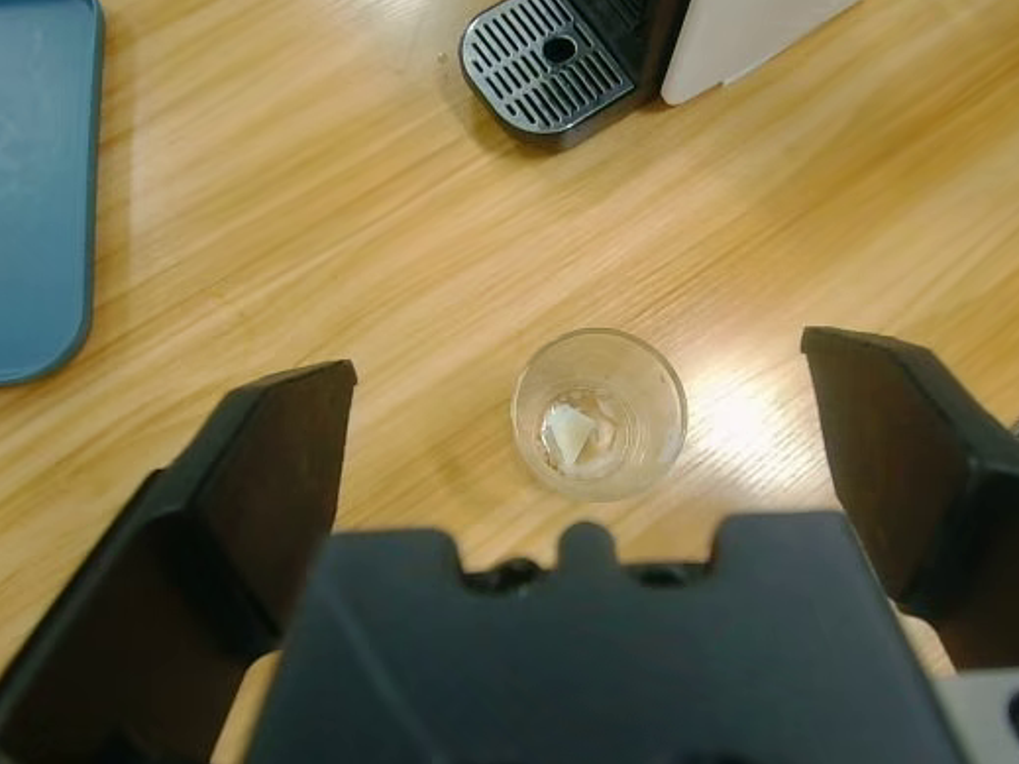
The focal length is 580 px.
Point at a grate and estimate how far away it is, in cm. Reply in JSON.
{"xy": [546, 73], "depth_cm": 32.1}
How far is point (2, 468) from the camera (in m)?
0.285
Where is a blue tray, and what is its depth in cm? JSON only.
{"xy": [14, 38], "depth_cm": 31.8}
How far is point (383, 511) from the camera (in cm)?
30.2
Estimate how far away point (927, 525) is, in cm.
8.0
